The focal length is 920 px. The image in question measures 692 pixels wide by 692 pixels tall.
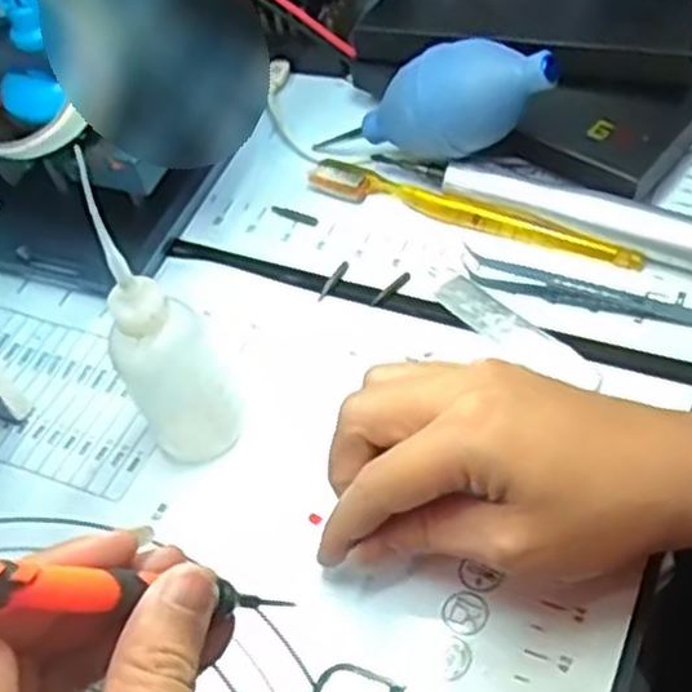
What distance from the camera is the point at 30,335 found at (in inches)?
17.78

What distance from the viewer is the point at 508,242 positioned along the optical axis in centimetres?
44.6

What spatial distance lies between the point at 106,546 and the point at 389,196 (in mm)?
274

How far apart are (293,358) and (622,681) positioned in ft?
0.651

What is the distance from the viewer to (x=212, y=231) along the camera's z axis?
479mm

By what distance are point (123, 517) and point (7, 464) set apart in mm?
63

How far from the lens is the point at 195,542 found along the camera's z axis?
37.0 cm

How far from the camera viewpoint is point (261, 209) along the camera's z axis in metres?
0.482

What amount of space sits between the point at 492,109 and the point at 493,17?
0.108 meters

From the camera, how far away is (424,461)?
11.66 inches

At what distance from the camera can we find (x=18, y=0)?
1.333ft

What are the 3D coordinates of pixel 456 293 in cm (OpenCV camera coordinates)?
(5.2, -2.4, 42.9)

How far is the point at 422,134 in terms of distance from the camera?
0.430 m

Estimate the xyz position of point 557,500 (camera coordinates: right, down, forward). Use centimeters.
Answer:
(6.7, 4.9, 28.4)

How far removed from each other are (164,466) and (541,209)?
20.8 cm

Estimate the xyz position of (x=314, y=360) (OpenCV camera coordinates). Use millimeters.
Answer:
(-14, 7, 416)

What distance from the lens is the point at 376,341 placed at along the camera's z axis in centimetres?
41.7

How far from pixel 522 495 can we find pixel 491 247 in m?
0.193
